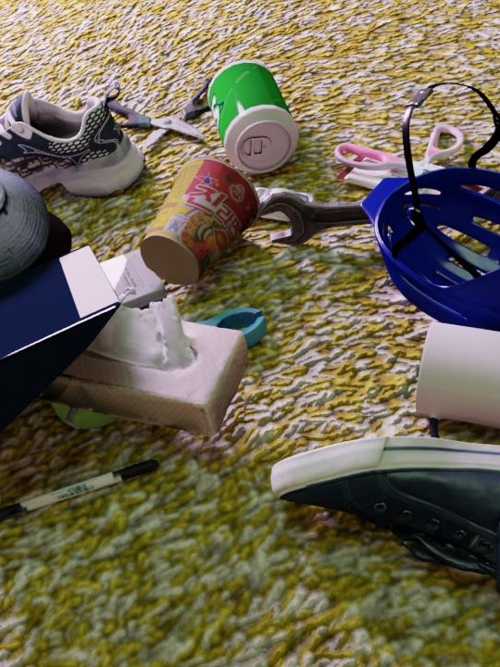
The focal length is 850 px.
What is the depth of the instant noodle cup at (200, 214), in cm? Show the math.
Edge pixels: (240, 171), (147, 267)
True size across the view ≈ 13.8 cm
Apparent size = sqrt((240 - 147)^2 + (267 - 171)^2) = 134 px
Distance = focal length * true size / apparent size = 850 * 13.8 / 134 = 87.5 cm
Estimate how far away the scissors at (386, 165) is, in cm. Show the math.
Edge pixels: (337, 162), (464, 136)
True size across the view ≈ 14.6 cm
Apparent size = sqrt((464 - 337)^2 + (162 - 136)^2) = 130 px
Distance = focal length * true size / apparent size = 850 * 14.6 / 130 = 95.5 cm
